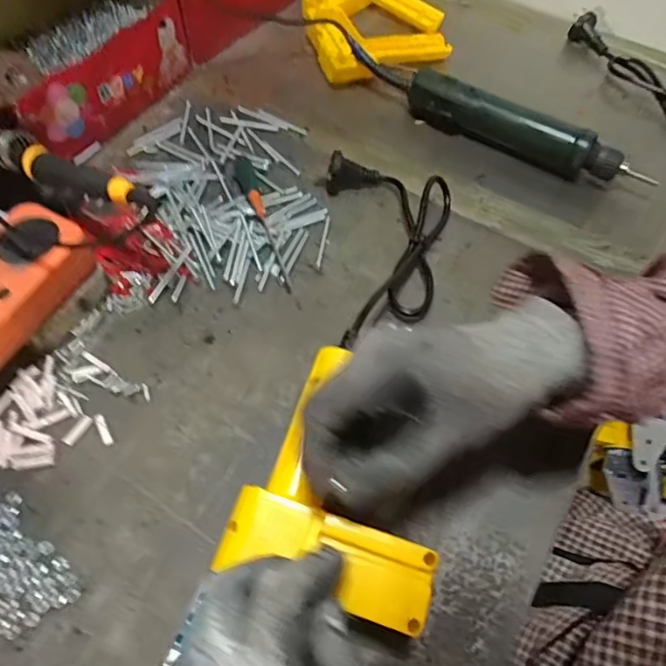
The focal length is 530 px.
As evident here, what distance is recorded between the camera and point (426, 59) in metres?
0.589

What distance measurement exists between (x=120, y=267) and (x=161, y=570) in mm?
232

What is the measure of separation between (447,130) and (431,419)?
38.1 cm

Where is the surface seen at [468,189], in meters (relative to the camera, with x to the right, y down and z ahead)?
(0.128, -0.136, 0.498)

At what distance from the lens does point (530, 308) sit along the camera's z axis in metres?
0.288

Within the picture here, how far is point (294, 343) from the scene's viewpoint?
0.403 m

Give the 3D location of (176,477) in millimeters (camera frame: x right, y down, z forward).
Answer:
(-103, 95, 346)

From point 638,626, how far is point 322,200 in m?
0.378

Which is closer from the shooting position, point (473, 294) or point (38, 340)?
point (38, 340)

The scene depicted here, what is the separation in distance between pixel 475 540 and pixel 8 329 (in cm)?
32.6

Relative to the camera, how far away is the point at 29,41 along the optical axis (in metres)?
0.526

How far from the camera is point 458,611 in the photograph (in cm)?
31.1

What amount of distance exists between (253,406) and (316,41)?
0.428m

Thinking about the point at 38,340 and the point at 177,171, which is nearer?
the point at 38,340

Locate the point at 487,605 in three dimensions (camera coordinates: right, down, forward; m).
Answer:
(0.091, 0.161, 0.311)

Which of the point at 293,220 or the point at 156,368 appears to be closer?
the point at 156,368

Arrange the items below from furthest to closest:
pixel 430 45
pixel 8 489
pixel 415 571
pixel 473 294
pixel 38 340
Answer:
pixel 430 45, pixel 473 294, pixel 38 340, pixel 8 489, pixel 415 571

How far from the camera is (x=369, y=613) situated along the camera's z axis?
0.875ft

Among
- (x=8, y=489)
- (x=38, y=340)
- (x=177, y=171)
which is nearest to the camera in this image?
(x=8, y=489)

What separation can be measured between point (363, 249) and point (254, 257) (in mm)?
92

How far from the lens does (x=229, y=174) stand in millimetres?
486

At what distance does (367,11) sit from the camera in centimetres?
64.7

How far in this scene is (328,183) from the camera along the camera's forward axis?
479 mm
